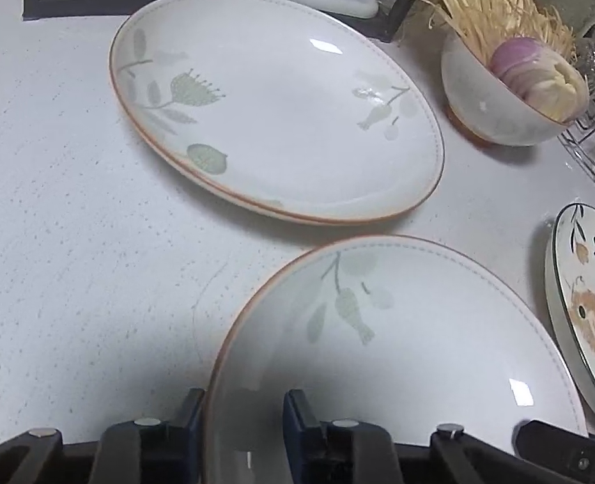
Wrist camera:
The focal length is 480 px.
Quick one: depth of the point at column 565, row 199 (cm)? Number only.
Answer: 37.6
Quick one: depth of the point at column 47, row 45 (cm)? Number only.
Answer: 24.4
Quick one: depth of the point at column 20, row 374 (cm)? Number only.
Answer: 14.8
Quick one: depth of the point at column 312, row 112 (cm)? Number only.
Answer: 28.1
Quick one: depth of the point at column 87, row 281 (cm)? Number only.
Answer: 17.9
Quick one: depth of the point at column 383, row 415 (cm)? Number only.
Answer: 18.9
What's the z-distance of the point at column 71, row 440 from the camera (cm)? Number only.
Answer: 14.4
